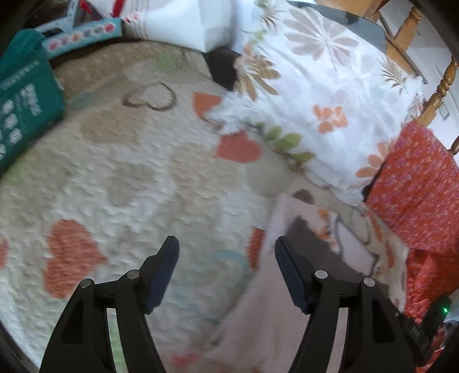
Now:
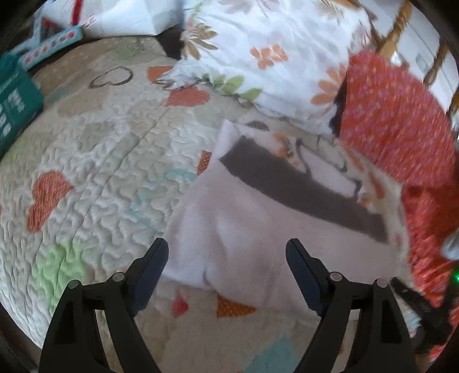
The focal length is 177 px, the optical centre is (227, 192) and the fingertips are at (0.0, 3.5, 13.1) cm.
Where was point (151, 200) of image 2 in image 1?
[199, 285]
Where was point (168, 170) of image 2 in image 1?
[218, 250]
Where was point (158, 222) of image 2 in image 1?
[208, 309]
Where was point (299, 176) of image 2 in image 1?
[333, 258]
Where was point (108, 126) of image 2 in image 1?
[145, 173]
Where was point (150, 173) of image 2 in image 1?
[199, 252]
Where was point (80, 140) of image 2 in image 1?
[110, 184]
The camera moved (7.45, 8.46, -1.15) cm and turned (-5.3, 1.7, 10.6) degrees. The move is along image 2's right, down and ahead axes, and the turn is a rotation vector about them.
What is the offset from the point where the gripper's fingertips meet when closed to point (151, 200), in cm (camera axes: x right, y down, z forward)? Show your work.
In image 1: (199, 285)
Lens distortion: too large to triangulate
Estimated depth ≈ 20.0 cm
Right of the camera ≈ -9.3 cm
Down from the camera ≈ 1.0 cm
Offset = (right, down, depth) - fingertips = (-9.3, 1.0, 20.0) - (0.0, 3.5, 13.1) = (-9.3, -2.5, 6.9) cm
Between the fingers? no
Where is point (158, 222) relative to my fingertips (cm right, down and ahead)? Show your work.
In image 1: (208, 309)
Lens distortion: too large to triangulate
Estimated depth ≈ 19.0 cm
Right of the camera ≈ -7.9 cm
Down from the camera ≈ 3.4 cm
Offset = (right, down, depth) - fingertips = (-7.9, 3.4, 19.0) - (0.0, 3.5, 13.1) = (-7.9, -0.1, 5.9) cm
Between the fingers? no
